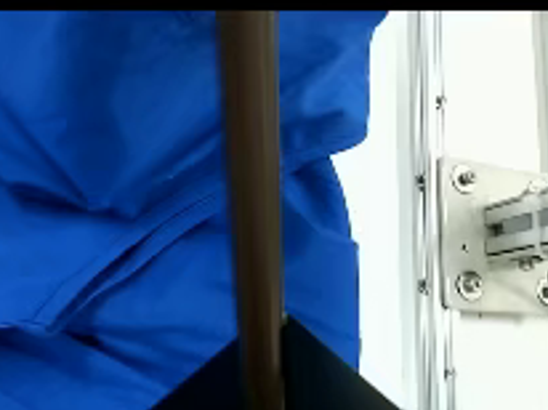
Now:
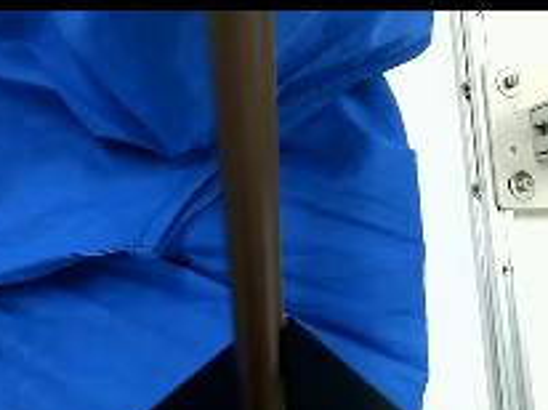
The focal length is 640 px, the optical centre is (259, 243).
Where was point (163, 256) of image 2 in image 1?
[68, 333]
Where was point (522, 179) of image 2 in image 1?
[471, 279]
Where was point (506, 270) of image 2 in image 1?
[448, 373]
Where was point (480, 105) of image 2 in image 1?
[433, 198]
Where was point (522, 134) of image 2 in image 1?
[474, 233]
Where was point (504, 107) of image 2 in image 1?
[457, 204]
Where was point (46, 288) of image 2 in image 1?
out of view
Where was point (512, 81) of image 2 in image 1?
[466, 178]
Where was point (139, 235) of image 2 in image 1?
[36, 310]
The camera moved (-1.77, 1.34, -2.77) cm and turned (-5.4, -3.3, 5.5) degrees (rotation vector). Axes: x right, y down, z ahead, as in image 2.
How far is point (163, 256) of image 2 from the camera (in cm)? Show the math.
In image 1: (68, 333)
Lens distortion: small
With the camera's turn undone = (68, 333) rotated by (5.4, 3.3, -5.5) degrees = (116, 287)
Shift in x = 116 - 163 = -47 px
Pixels from centre = 116 - 259 = -143 px
Depth = (focal length × move right - pixels from centre × move ahead) / shift = (640 × (-1.77) - (-143) × (-2.77)) / (-47) = (-1132.8 - 396.11) / (-47) = -1528.91 / (-47) = 32.5 cm
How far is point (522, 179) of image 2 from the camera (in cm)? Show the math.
In image 1: (471, 279)
Lens distortion: small
With the camera's turn undone = (471, 279) rotated by (5.4, 3.3, -5.5) degrees = (512, 196)
Shift in y = 196 - 179 = 17 px
Pixels from centre = 196 - 243 = -47 px
Depth = (focal length × move down - pixels from centre × move ahead) / shift = (640 × 1.34 - (-47) × (-2.77)) / 17 = (857.6 - 130.19) / 17 = 727.41 / 17 = 42.8 cm
